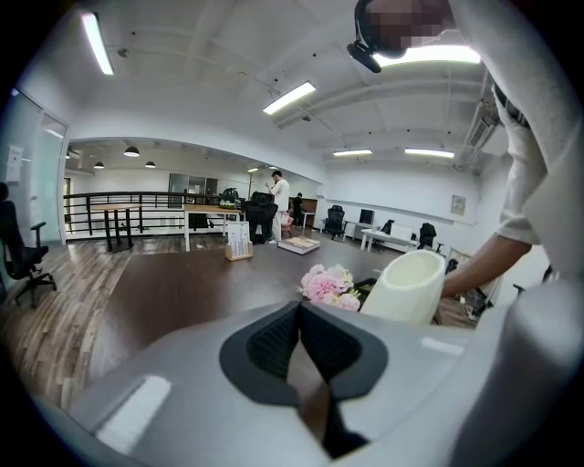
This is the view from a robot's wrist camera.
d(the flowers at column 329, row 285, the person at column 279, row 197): 9.7 ft.
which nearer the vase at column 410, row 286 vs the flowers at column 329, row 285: The vase.
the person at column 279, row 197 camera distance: 10.1 ft.
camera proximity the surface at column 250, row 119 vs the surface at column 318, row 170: The surface at column 250, row 119.
